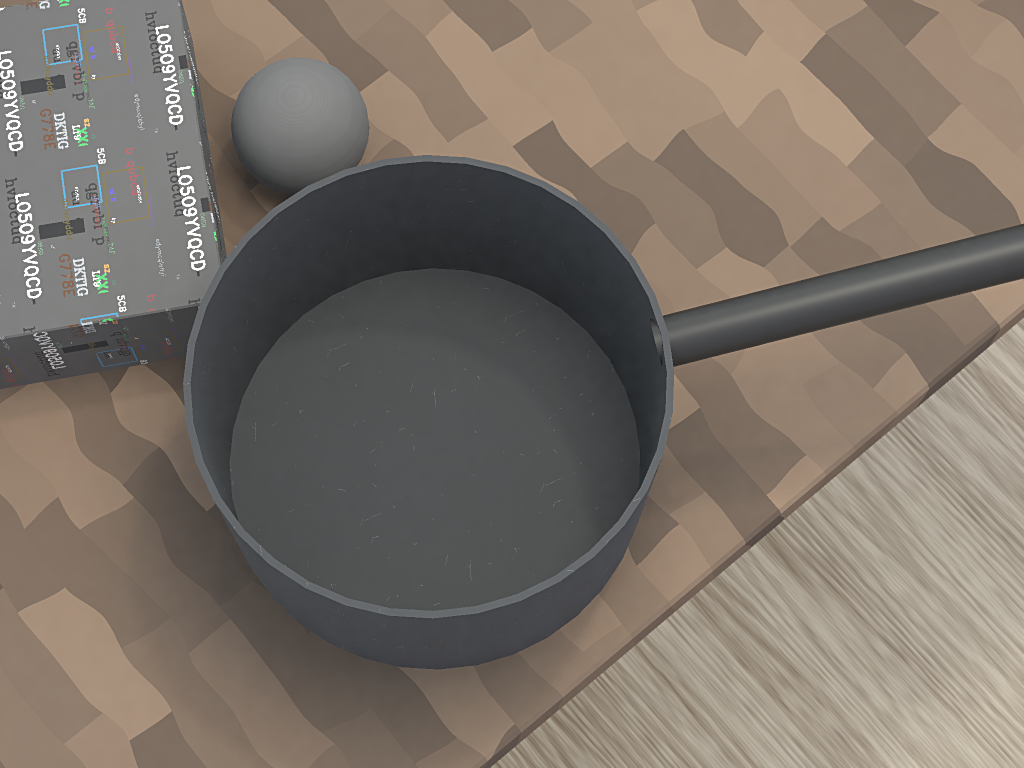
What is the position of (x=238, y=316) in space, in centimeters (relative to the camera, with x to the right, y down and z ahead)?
(-11.9, -2.9, 90.1)

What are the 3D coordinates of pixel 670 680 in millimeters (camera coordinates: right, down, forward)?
(130, 243, 1695)

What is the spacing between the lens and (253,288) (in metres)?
0.900

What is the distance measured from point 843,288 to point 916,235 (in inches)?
6.40

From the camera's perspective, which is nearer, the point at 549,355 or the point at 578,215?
the point at 578,215

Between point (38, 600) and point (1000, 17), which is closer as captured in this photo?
point (38, 600)

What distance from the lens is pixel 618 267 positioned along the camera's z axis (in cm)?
87.7

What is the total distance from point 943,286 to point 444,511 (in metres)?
0.248

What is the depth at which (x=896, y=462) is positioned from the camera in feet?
5.772

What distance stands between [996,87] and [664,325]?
0.890 feet

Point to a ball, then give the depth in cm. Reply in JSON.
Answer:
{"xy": [299, 124], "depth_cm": 94.0}

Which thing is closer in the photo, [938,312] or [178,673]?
[178,673]

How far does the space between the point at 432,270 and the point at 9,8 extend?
0.754ft

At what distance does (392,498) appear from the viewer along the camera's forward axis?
0.942 m

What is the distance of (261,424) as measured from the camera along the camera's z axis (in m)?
0.953

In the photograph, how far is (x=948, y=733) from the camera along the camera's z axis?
1.684m

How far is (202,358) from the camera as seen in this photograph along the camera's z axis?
0.865m

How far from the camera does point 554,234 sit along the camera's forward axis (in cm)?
90.6
